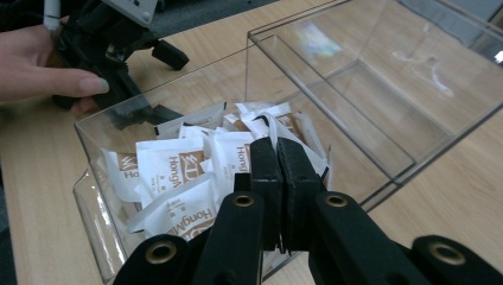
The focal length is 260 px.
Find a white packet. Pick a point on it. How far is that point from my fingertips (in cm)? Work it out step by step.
Where the fingertips would meet: at (271, 157), depth ≈ 11.2 cm
White packet: at (170, 157), depth ≈ 19.2 cm
Ahead = object depth - fingertip depth = 19.2 - 11.2 = 8.0 cm
Right of the fingertips ≈ -6.9 cm
Down from the fingertips ≈ 0.5 cm
Straight-line distance = sqrt(ahead^2 + right^2 + down^2) = sqrt(8.0^2 + (-6.9)^2 + 0.5^2) = 10.6 cm
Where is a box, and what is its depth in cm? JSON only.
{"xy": [373, 64], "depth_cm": 34.6}
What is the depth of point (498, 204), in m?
0.252
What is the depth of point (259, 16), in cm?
40.4
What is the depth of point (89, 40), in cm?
21.6
